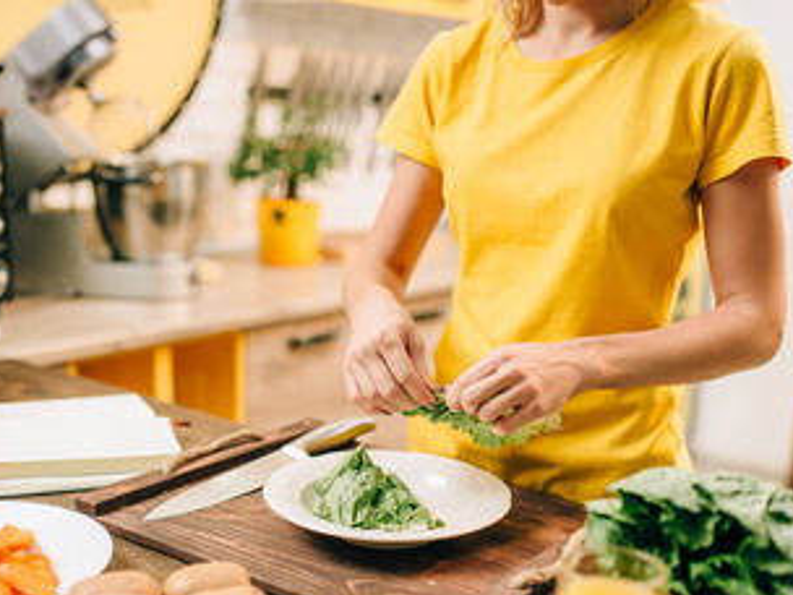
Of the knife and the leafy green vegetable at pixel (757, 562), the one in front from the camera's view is the leafy green vegetable.
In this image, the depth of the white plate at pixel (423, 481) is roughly 1.5 m.
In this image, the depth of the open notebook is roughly 1.5 m.
